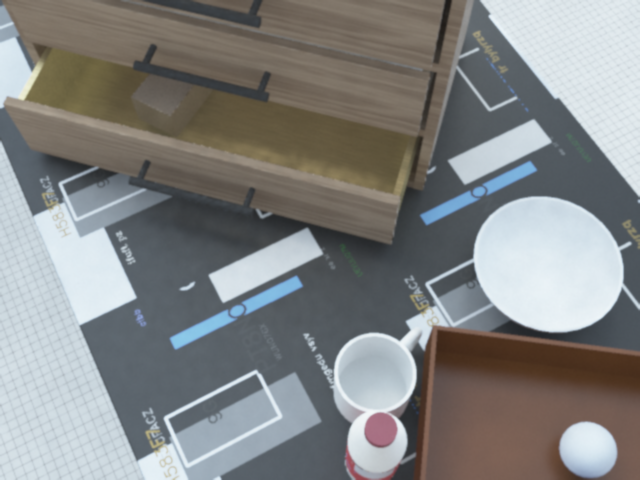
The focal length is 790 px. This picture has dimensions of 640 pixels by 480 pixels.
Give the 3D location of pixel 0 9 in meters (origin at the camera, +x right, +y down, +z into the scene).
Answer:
(-0.459, -0.331, 1.130)

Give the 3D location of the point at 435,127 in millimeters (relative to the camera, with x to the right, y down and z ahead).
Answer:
(128, -125, 872)

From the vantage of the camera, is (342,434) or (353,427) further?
(342,434)

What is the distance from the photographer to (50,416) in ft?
4.997

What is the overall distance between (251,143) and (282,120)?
0.053m

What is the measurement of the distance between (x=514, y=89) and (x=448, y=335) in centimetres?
39.5

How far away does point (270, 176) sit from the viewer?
887 mm

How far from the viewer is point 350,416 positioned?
2.791ft

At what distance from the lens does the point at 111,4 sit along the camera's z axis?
32.73 inches

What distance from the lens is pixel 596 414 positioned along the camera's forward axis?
87.2 cm

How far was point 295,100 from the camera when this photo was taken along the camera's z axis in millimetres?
884

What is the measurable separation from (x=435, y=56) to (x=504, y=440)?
0.418 m

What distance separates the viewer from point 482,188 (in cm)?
100.0

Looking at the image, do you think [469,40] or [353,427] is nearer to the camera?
[353,427]

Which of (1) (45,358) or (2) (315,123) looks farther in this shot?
(1) (45,358)

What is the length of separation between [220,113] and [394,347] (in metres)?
0.397

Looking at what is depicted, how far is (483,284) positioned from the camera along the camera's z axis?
2.927ft

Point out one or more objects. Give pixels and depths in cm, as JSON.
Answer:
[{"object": "bowl", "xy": [548, 264], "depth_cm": 95.0}, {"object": "bottle", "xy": [375, 446], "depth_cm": 70.8}]
